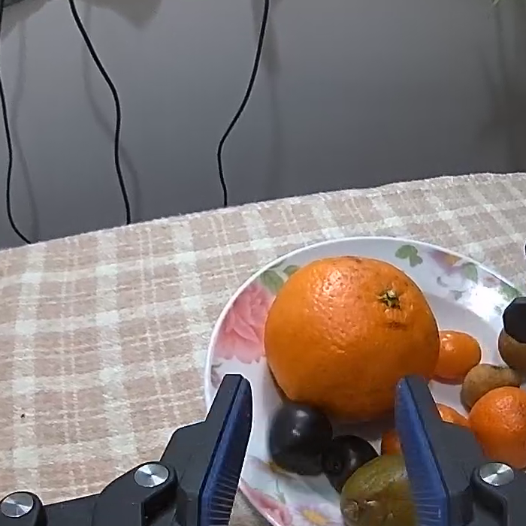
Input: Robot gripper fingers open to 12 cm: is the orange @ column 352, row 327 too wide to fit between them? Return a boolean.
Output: false
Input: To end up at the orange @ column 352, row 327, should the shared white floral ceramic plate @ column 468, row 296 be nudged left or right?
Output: left
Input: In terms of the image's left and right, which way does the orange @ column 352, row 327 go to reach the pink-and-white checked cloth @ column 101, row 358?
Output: left
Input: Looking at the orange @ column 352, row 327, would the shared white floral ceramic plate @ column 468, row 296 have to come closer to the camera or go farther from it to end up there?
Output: closer
